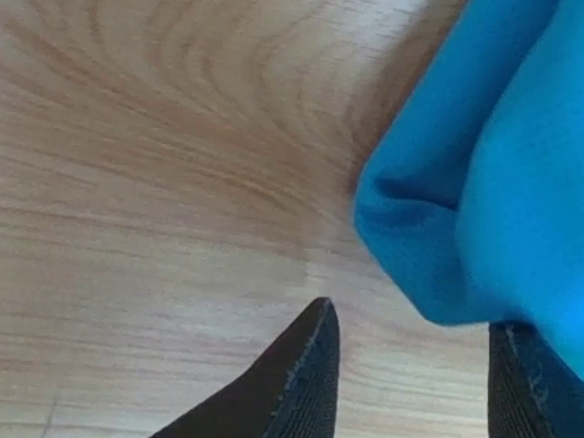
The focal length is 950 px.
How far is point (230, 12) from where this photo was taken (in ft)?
0.44

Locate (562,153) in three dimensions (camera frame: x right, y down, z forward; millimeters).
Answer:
(40, -10, 136)

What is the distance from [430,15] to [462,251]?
3.6 cm

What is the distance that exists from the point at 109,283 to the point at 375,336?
4.7 cm

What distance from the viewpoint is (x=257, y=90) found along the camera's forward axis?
140 millimetres

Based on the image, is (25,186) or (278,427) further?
(25,186)

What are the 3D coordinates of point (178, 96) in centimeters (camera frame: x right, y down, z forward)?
(-1.6, -1.8, 13.8)

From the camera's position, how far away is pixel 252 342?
16.4 cm

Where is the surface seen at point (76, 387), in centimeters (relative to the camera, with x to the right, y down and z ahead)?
(-3.5, 2.8, 16.1)

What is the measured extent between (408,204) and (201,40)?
42 millimetres

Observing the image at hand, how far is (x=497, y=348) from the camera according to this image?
0.12 m

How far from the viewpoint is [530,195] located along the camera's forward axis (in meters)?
0.14

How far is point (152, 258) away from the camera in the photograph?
15.1cm

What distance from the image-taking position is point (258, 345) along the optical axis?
0.17 metres

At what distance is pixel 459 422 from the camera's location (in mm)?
186

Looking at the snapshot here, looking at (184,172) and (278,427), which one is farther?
(184,172)

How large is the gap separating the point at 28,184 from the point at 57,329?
1.04 inches

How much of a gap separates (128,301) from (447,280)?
51mm

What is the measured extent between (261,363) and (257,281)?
4.3 cm

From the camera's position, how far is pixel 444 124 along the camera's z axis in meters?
0.14
